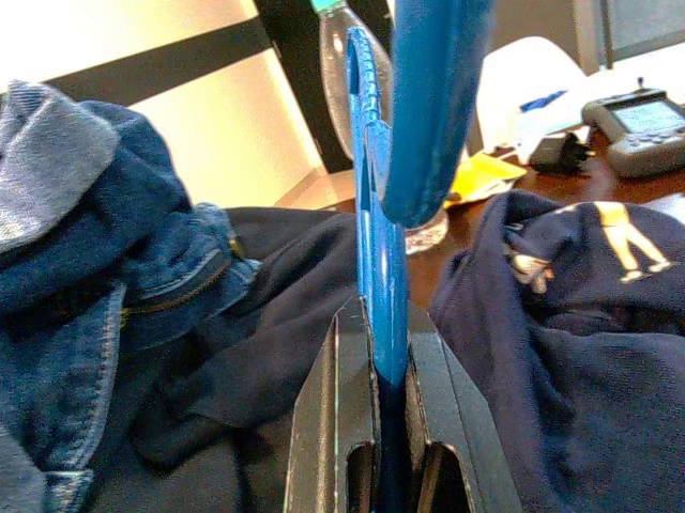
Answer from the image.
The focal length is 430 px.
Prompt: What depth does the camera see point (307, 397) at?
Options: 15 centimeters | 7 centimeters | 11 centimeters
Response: 7 centimeters

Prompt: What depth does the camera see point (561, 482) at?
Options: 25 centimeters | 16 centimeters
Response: 16 centimeters

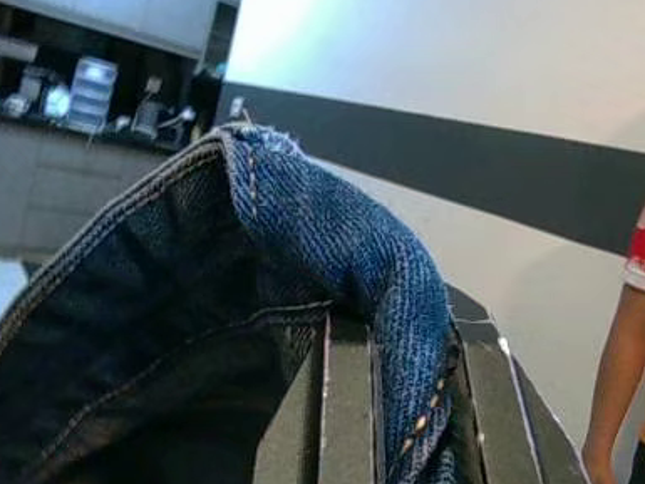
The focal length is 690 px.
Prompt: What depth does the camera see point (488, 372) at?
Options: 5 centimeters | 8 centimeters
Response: 8 centimeters

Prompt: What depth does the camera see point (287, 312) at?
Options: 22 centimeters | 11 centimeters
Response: 11 centimeters

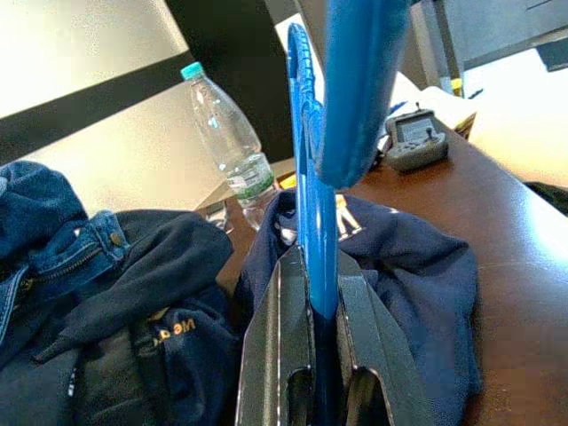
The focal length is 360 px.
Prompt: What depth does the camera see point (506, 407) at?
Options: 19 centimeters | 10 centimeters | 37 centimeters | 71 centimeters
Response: 19 centimeters

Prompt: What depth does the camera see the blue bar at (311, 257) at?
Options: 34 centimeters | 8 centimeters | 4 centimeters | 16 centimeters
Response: 8 centimeters

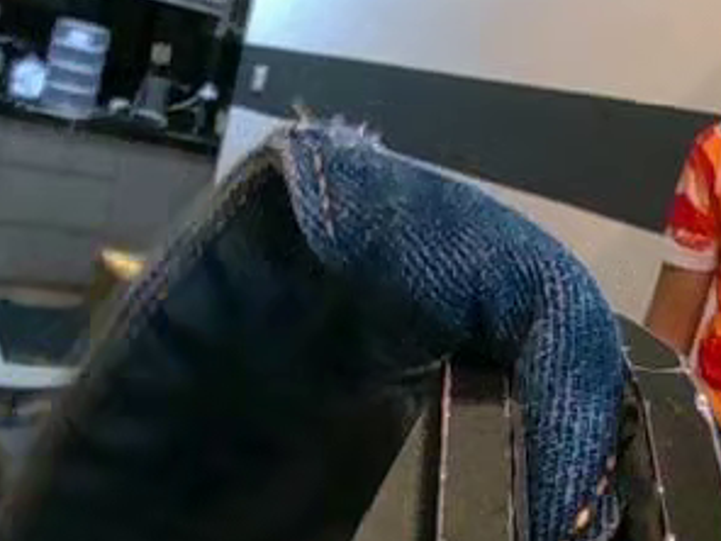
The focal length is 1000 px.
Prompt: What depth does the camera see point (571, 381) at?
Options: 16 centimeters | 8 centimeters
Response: 8 centimeters

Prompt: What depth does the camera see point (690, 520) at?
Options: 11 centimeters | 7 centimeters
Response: 7 centimeters

